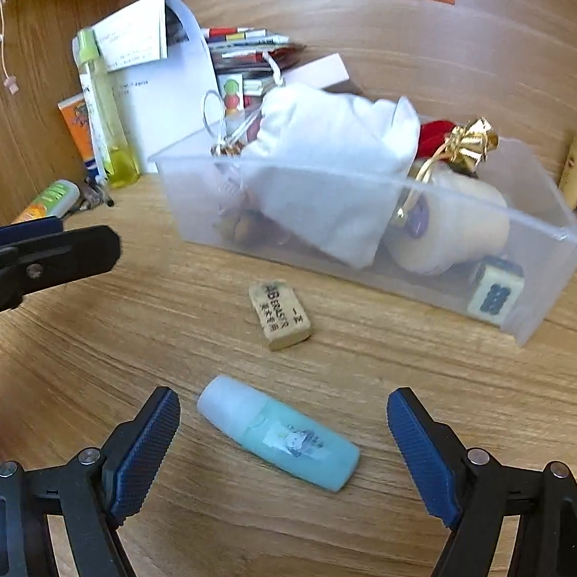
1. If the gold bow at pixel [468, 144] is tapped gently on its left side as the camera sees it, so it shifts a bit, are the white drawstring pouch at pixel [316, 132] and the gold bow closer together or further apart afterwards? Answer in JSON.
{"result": "further apart"}
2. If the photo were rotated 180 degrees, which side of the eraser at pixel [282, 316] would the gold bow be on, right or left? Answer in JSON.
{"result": "left"}
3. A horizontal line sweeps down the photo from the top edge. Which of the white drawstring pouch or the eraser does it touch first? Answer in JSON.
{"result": "the white drawstring pouch"}
